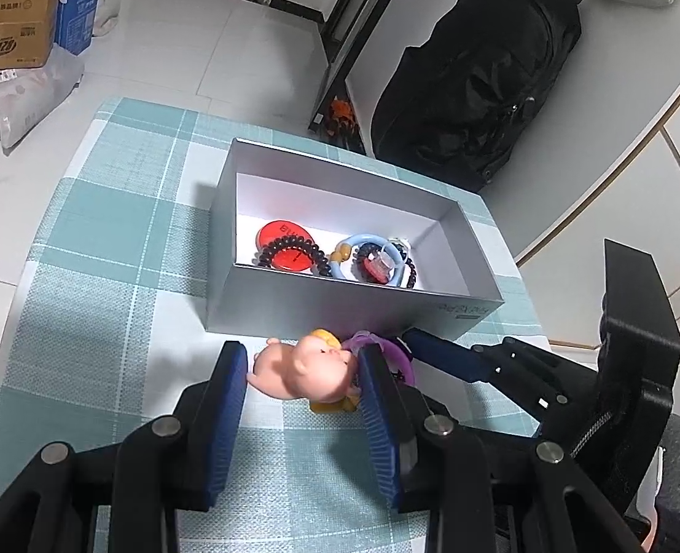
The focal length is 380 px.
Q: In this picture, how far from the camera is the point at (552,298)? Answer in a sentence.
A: Seen from the camera, the point at (552,298) lies at a depth of 0.694 metres.
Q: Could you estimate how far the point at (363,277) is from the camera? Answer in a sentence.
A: The point at (363,277) lies at roughly 0.274 metres from the camera.
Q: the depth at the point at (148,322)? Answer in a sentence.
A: The point at (148,322) appears at a camera distance of 0.181 metres.
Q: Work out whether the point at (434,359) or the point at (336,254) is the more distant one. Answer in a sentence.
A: Of the point at (434,359) and the point at (336,254), the one with the larger depth is the point at (336,254).
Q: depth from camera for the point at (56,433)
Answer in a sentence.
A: The distance between the lens and the point at (56,433) is 0.125 metres.
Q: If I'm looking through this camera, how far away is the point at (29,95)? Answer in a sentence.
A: The point at (29,95) is at a depth of 0.579 metres.
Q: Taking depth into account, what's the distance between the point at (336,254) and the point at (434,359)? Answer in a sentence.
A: From the point at (336,254) to the point at (434,359) it is 0.100 metres.
